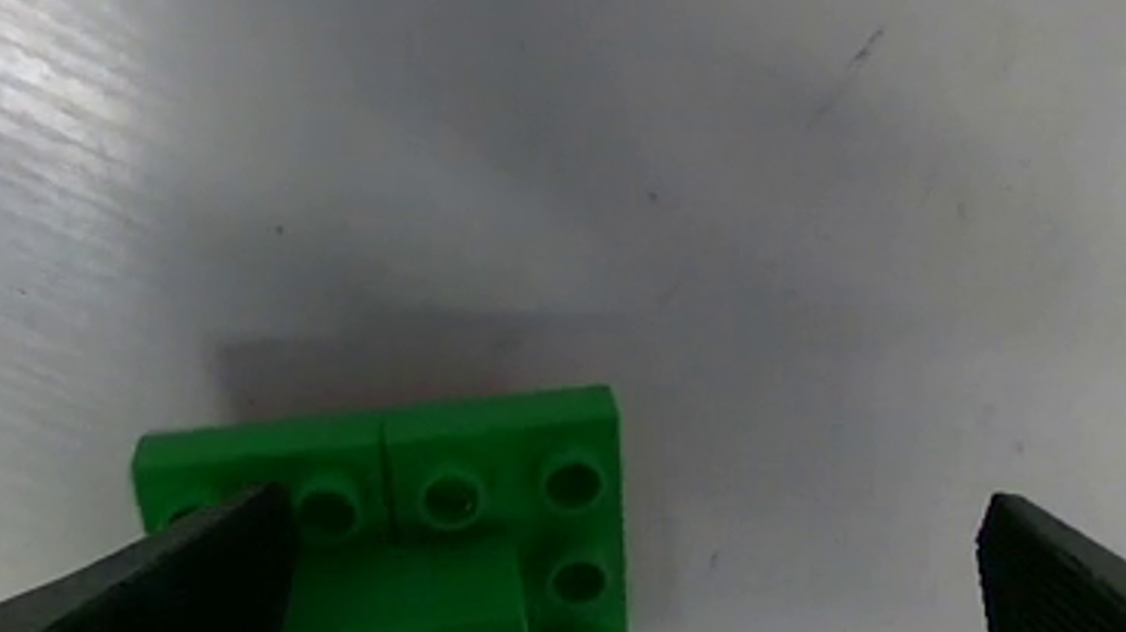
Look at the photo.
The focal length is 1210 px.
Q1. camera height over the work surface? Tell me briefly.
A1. It's 169 millimeters up.

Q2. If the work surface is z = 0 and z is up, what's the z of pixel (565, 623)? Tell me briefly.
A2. Its height is 31 millimeters.

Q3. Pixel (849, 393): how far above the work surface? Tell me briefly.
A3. Its height is 0 millimeters.

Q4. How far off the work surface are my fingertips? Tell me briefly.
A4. The tips are 45 millimeters up.

